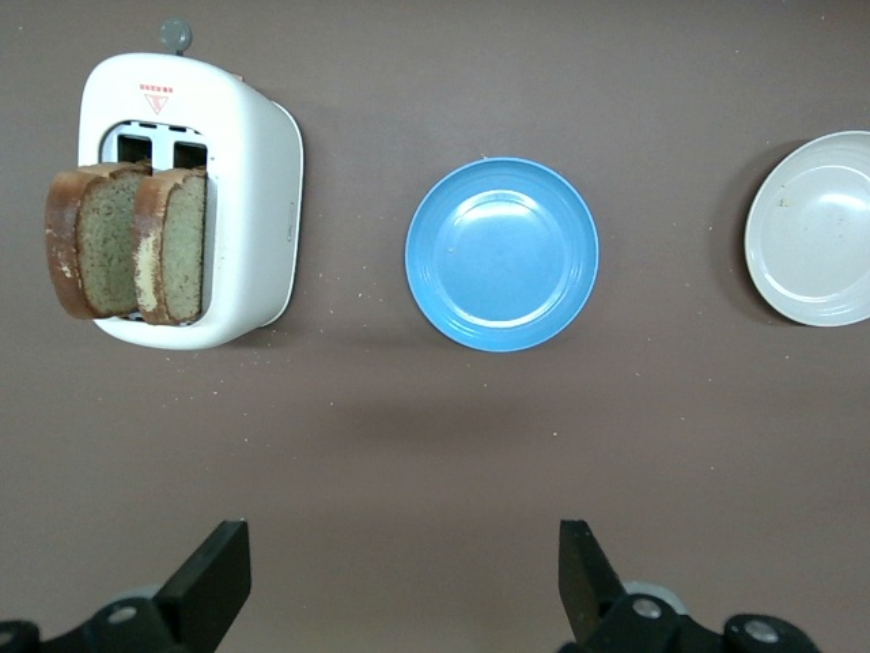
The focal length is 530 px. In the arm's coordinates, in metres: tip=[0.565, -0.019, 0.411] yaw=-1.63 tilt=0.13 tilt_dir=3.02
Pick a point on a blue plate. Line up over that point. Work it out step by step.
Blue plate: pixel (503, 238)
Where the gripper would land: (433, 308)
Error right in the image: about 0.075 m
Error up in the image: about 0.071 m
Image right, in the arm's axes = (cos(yaw), sin(yaw)) = (cos(-1.63), sin(-1.63)) = (-0.059, -0.998)
Image up, in the arm's axes = (-sin(yaw), cos(yaw)) = (0.998, -0.059)
Move = error right * image right + error up * image up = 0.075 * (-0.059, -0.998) + 0.071 * (0.998, -0.059) = (0.066, -0.079) m
New position = tip + move = (0.565, -0.019) + (0.066, -0.079) = (0.631, -0.098) m
Length of the move = sqrt(0.066^2 + (-0.079)^2) = 0.103 m
Lined up before the move (within 0.02 m)? 0.103 >= 0.02, so no
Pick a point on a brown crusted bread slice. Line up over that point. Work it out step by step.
Brown crusted bread slice: pixel (89, 204)
Where the gripper would land: (433, 308)
Error right in the image: about -0.214 m
Error up in the image: about 0.107 m
Image right, in the arm's axes = (cos(yaw), sin(yaw)) = (cos(-1.63), sin(-1.63)) = (-0.059, -0.998)
Image up, in the arm's axes = (-sin(yaw), cos(yaw)) = (0.998, -0.059)
Move = error right * image right + error up * image up = -0.214 * (-0.059, -0.998) + 0.107 * (0.998, -0.059) = (0.119, 0.207) m
New position = tip + move = (0.565, -0.019) + (0.119, 0.207) = (0.684, 0.188) m
Length of the move = sqrt(0.119^2 + 0.207^2) = 0.239 m
Lined up before the move (within 0.02 m)? 0.239 >= 0.02, so no
